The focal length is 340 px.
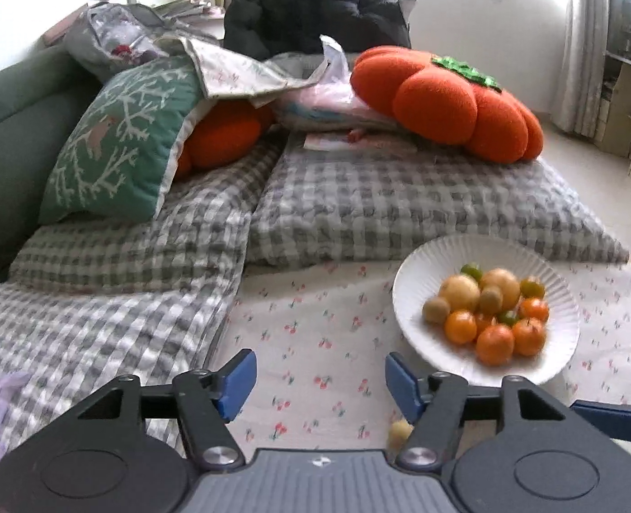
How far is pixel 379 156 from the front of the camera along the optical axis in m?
0.52

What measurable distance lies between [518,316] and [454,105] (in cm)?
30.1

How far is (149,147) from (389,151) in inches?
14.31

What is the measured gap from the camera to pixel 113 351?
0.946 feet

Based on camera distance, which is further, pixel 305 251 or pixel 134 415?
pixel 305 251

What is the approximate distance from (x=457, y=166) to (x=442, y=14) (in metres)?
1.93

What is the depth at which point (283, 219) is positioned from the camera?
1.401ft

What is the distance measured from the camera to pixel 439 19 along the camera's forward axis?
1.67 m

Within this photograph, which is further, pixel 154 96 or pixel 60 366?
pixel 154 96

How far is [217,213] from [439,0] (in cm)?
216.7

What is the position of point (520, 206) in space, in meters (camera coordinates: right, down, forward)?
(0.284, -0.074, 0.403)

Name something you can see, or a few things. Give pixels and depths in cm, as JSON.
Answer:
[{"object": "orange pumpkin pillow", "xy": [449, 97], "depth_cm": 41.7}, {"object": "white paper plate", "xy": [426, 265], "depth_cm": 37.2}, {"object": "green pillow", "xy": [114, 143], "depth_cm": 40.5}]

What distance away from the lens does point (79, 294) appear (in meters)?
0.42

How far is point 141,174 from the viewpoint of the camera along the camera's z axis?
1.330ft

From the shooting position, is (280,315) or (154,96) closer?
(280,315)

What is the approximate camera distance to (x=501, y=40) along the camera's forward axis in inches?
64.31

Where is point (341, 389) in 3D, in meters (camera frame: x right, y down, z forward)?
(0.025, 0.127, 0.305)

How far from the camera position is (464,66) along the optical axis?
54.4 centimetres
